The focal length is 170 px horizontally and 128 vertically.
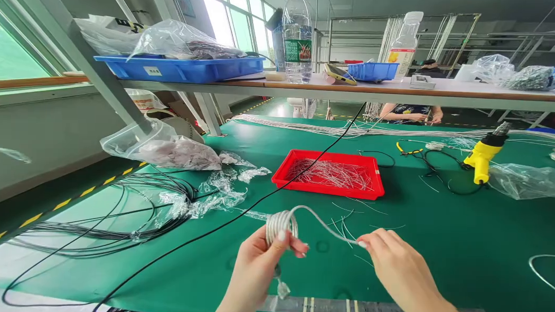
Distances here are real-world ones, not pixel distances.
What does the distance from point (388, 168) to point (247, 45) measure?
5.742m

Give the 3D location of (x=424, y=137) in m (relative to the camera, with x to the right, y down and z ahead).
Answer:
(0.882, -0.136, 0.841)

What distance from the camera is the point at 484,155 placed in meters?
0.522

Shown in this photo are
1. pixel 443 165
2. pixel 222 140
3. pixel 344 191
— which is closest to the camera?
pixel 344 191

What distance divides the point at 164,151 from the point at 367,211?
2.447 ft

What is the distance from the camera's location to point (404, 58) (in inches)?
13.72

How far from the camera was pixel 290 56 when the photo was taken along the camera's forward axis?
35.7 cm

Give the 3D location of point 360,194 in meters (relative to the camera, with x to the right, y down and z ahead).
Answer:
(0.282, 0.173, 0.545)

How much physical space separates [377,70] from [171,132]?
731mm

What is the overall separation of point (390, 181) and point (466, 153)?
55.4 centimetres

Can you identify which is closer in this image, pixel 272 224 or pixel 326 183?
pixel 272 224

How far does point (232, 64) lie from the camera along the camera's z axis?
0.467 meters

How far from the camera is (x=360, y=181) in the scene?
613mm

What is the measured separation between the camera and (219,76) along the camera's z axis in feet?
1.474

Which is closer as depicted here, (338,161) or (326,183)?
(326,183)

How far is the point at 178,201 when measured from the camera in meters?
0.642

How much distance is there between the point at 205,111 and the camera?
0.947 m

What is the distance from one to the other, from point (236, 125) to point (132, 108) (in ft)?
1.932

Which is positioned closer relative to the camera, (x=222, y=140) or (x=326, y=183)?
(x=326, y=183)

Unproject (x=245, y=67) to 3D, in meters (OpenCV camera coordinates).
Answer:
(-0.094, -0.357, 0.521)

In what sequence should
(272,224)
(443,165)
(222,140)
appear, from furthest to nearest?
(222,140) > (443,165) > (272,224)

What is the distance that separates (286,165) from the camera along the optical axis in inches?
27.52

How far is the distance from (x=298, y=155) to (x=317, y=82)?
0.430m
